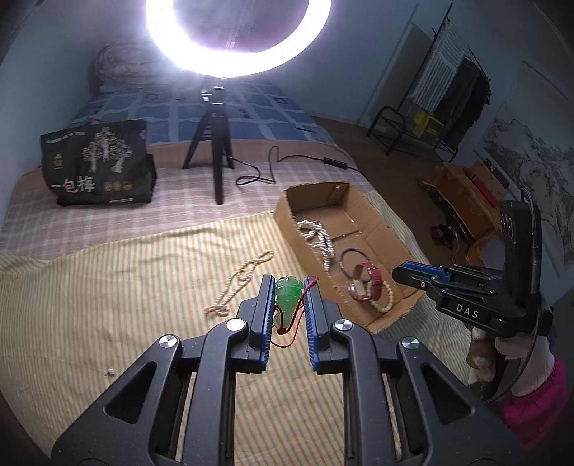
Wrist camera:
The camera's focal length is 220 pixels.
Measure how far the surface at (128, 316) and the surface at (378, 66) are from each other. (in metres) Return JSON. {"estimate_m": 2.33}
Measure how far the surface at (266, 226) and the surface at (343, 103) are from each other. (in metres) Return JSON. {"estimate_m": 1.93}
Measure how far the surface at (208, 291) and the surface at (441, 186) are from each other. (in metres) Return JSON. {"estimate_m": 1.77}
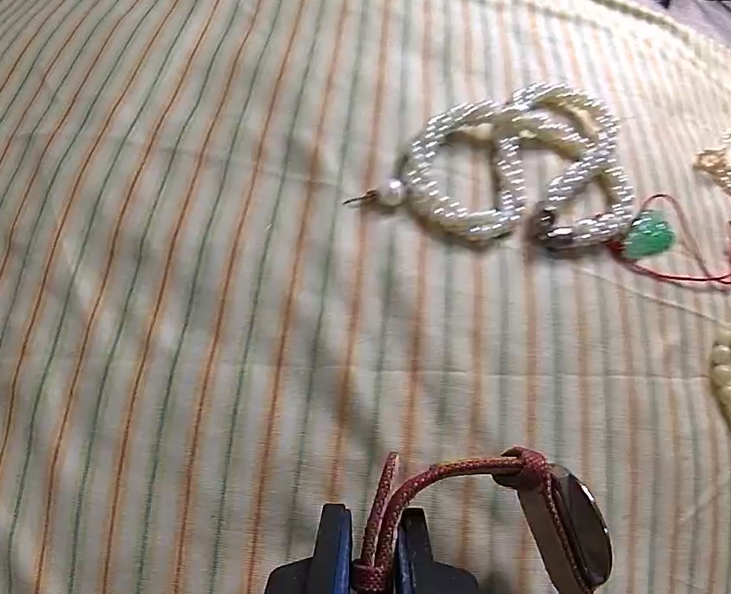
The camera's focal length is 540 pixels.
Measure how far the surface at (588, 431) and the surface at (178, 442) are from each other. (in metres) Return JSON. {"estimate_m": 0.12}
Measure how far the surface at (612, 33) and the surface at (214, 187) are from each other. (in metres) Return JSON. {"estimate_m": 0.24}
Measure how far the surface at (240, 284) and the surface at (496, 494) are from each other. (in metres) Return JSON. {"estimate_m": 0.09}
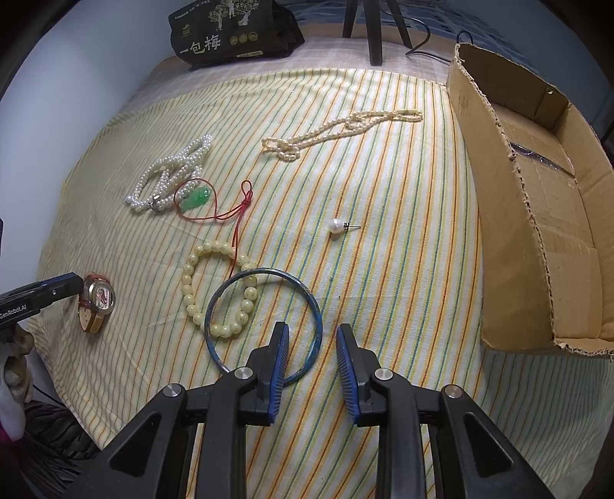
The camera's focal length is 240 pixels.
Measure how far the surface at (154, 369) and the surface at (369, 259) are from each other. (in metres) Return JSON. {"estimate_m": 0.17}
Measure how far the surface at (503, 265) and the surface at (369, 310) are from each other. (in metres) Return JSON. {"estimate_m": 0.08}
Measure how far the surface at (375, 444) and the surface at (339, 436) are from each other. (in metres) Return JSON. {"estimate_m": 0.02}
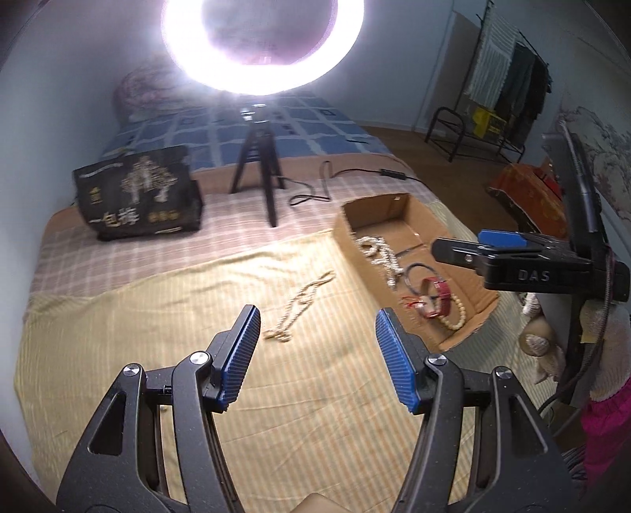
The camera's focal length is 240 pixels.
Measure how far the surface at (394, 264) and the surface at (264, 125) are from each other. (in metres) Return JSON. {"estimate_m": 0.30}
Measure how far the surface at (440, 367) and the surface at (419, 72) are from each other. (in metres) Return JSON. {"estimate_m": 2.24}
Measure how far the surface at (232, 299) and the surface at (469, 429) are from each other. (in metres) Return JSON. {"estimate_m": 0.38}
